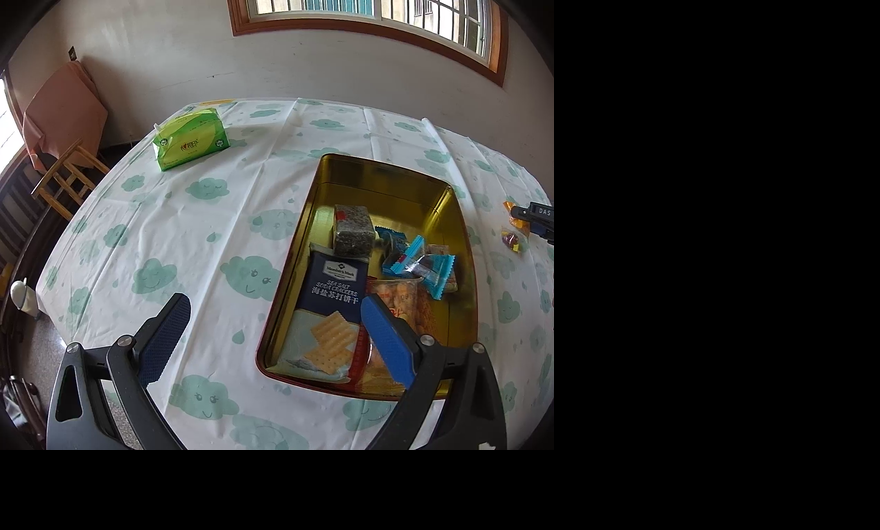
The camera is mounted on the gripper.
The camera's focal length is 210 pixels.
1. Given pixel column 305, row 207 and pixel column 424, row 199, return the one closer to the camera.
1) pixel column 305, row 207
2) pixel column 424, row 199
1
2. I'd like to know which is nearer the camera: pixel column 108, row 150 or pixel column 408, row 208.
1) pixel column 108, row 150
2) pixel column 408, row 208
2
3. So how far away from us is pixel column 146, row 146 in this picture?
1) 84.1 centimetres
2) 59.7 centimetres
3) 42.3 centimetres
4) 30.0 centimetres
3
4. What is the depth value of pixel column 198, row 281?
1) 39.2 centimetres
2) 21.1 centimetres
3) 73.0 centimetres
2
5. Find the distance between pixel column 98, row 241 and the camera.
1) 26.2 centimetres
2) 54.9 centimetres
1
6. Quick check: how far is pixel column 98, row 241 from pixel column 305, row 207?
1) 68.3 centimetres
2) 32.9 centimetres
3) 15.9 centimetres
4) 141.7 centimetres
2
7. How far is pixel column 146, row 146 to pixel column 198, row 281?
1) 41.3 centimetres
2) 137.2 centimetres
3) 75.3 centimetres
1
